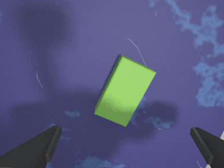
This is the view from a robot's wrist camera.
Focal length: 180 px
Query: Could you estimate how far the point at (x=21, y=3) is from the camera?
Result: 17.5 cm
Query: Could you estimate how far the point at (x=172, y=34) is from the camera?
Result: 18.7 cm
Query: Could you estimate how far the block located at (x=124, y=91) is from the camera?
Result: 18.3 cm
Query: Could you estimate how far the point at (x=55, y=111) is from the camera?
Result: 20.9 cm
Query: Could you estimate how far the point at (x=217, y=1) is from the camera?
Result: 17.9 cm
